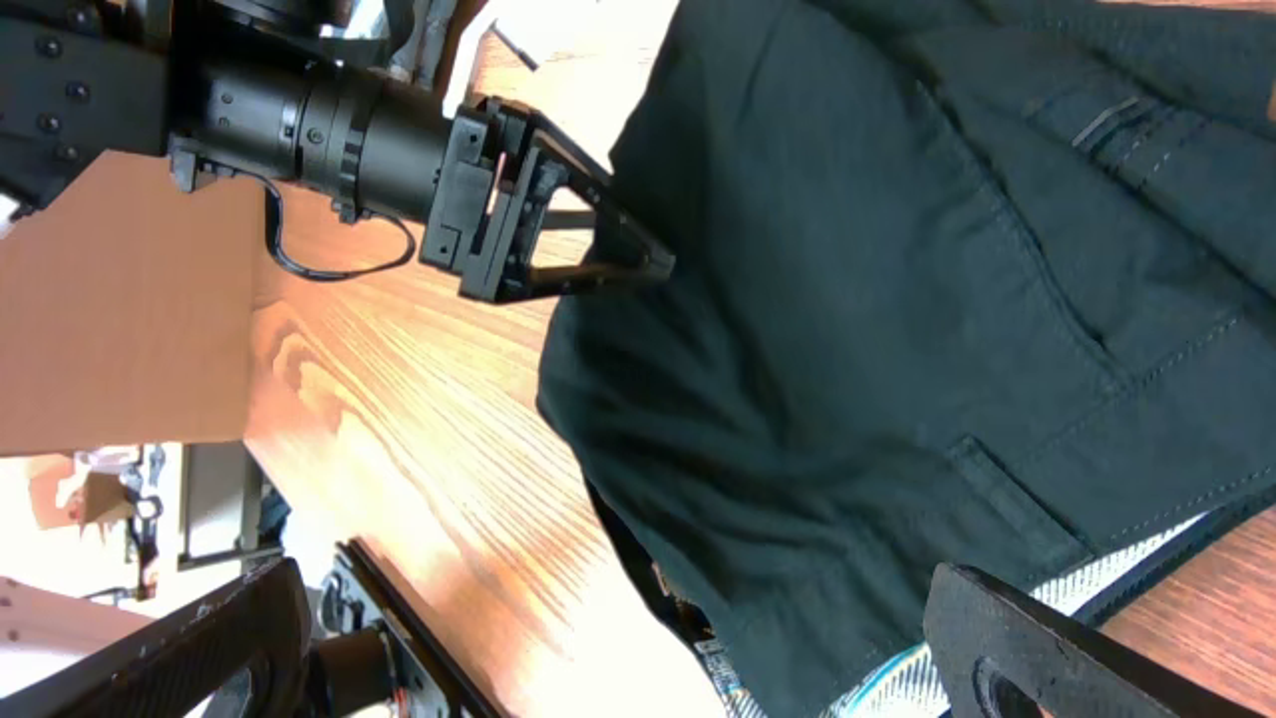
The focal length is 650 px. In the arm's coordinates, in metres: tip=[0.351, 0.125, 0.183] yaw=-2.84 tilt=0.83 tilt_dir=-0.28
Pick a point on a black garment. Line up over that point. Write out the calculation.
Black garment: at (938, 371)
Going straight down, the gripper lands at: (966, 459)
Error right in the picture: about -0.010 m
Error up in the picture: about 0.029 m
Picture right, in the arm's axes = (cos(yaw), sin(yaw)) = (cos(-2.84), sin(-2.84)) = (-0.955, -0.297)
Picture up, in the arm's axes = (-sin(yaw), cos(yaw)) = (0.297, -0.955)
Move = error right * picture right + error up * picture up = -0.010 * (-0.955, -0.297) + 0.029 * (0.297, -0.955) = (0.018, -0.025) m
New position = tip + move = (0.351, 0.125) + (0.018, -0.025) = (0.369, 0.100) m
Length of the move = sqrt(0.018^2 + (-0.025)^2) = 0.031 m
Lined up to begin with (within 0.02 m)? 0.031 >= 0.02, so no
